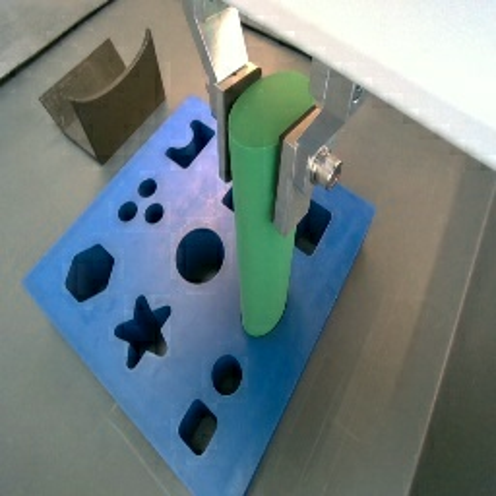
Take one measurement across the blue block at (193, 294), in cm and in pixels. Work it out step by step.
Real size ≈ 22.7 cm
Endpoints: (75, 223), (306, 363)
Size in the image = √((306 - 75)² + (363 - 223)²) = 270 px
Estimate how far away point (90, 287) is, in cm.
29.2
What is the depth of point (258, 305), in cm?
20.2
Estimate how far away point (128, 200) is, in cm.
29.2
